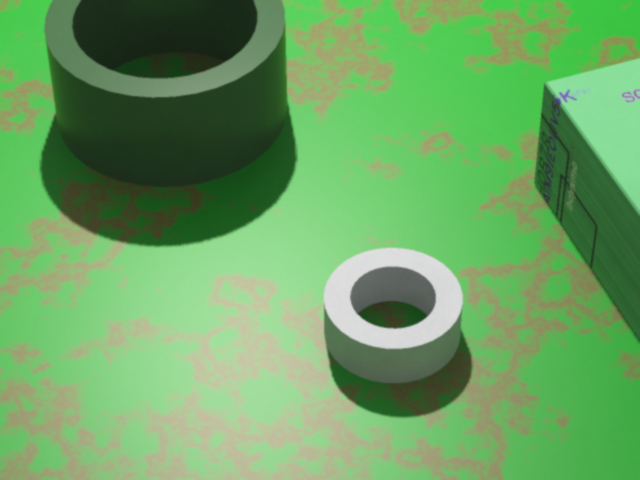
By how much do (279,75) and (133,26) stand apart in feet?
0.269

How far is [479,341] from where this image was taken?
2.296 ft

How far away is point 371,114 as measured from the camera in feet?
2.601

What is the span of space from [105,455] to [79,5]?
207mm

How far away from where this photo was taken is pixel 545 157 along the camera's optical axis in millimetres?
742

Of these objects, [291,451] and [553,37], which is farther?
[553,37]

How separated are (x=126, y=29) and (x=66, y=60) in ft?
0.222

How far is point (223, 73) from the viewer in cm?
73.8

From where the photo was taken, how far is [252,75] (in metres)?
0.741

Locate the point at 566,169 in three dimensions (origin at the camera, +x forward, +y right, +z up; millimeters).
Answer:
(724, 96, 27)

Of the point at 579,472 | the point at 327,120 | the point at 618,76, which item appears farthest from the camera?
the point at 327,120

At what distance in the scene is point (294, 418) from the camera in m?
0.674

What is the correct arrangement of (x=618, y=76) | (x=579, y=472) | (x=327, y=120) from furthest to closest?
(x=327, y=120) > (x=618, y=76) > (x=579, y=472)

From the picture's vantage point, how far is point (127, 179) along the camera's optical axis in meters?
0.762

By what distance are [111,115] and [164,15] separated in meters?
0.086

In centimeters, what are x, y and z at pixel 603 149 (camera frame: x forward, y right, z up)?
(69.4, 10.6, 3.4)

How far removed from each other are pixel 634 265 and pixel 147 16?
0.820 ft

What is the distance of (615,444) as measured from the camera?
66.4 cm

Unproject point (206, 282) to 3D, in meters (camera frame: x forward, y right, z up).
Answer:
(0.723, -0.044, -0.016)

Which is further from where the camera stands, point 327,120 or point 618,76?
point 327,120

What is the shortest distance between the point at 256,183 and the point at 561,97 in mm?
132

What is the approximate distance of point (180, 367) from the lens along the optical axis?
0.692 m
